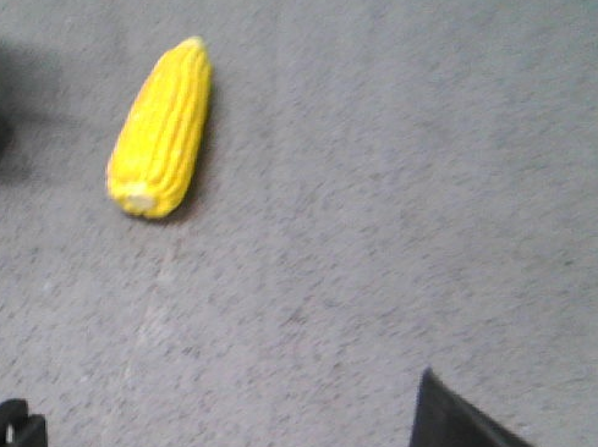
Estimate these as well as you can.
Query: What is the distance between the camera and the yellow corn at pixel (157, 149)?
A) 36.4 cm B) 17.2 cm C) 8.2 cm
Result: A
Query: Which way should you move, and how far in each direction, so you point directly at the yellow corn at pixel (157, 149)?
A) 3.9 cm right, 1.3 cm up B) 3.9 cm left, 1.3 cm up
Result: B
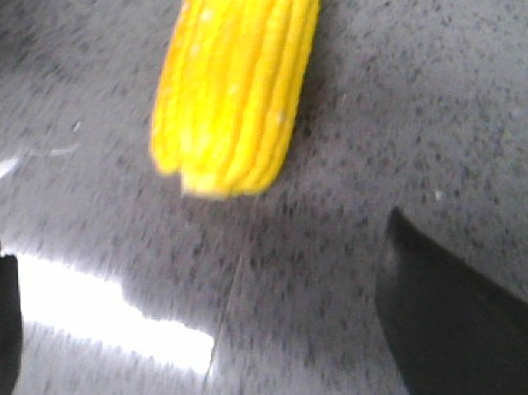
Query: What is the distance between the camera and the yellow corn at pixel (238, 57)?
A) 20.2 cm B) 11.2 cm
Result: A
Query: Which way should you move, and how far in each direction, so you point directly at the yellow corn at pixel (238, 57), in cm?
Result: 1.5 cm right, 1.8 cm up
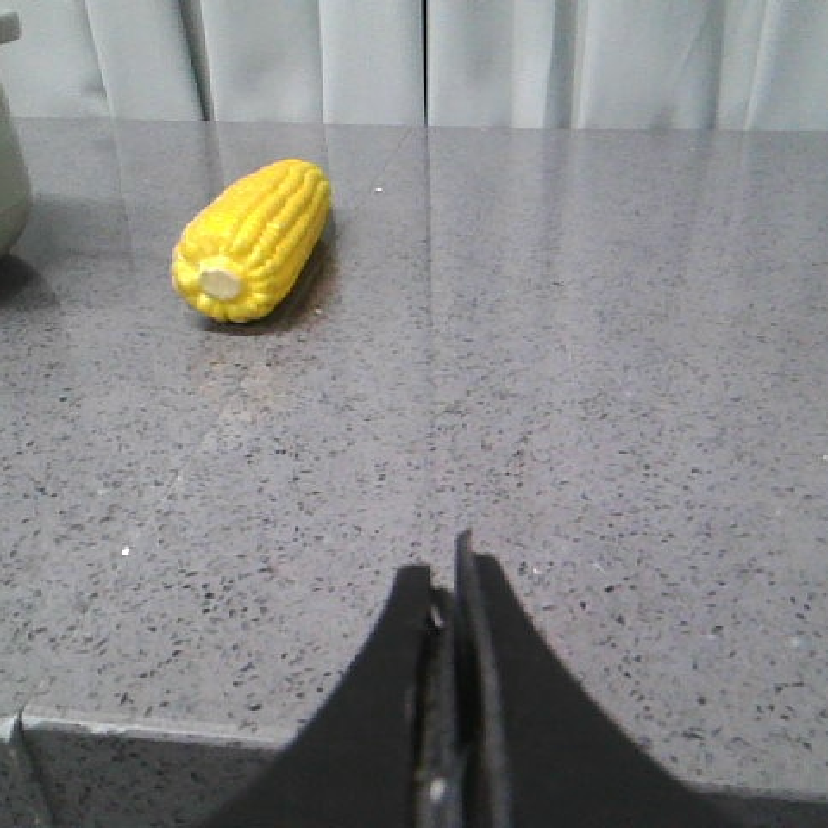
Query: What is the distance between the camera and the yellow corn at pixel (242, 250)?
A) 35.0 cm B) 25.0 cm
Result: A
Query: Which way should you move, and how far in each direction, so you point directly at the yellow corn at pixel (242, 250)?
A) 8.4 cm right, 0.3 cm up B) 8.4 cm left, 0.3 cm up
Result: B
